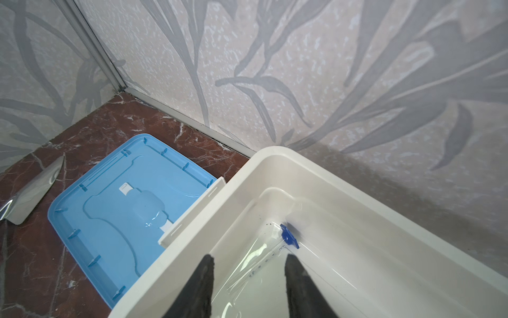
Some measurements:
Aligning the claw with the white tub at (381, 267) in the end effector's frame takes 0.162 metres right and 0.114 metres down.
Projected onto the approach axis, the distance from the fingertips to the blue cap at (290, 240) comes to 0.146 metres.
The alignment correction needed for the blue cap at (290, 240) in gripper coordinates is 0.073 metres right and 0.157 metres down.
